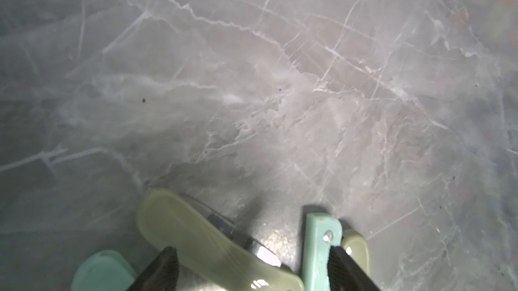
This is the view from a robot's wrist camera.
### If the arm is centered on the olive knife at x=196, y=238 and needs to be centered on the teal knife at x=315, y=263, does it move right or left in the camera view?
right

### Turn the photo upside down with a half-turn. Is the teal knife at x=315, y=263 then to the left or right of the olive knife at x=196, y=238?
left

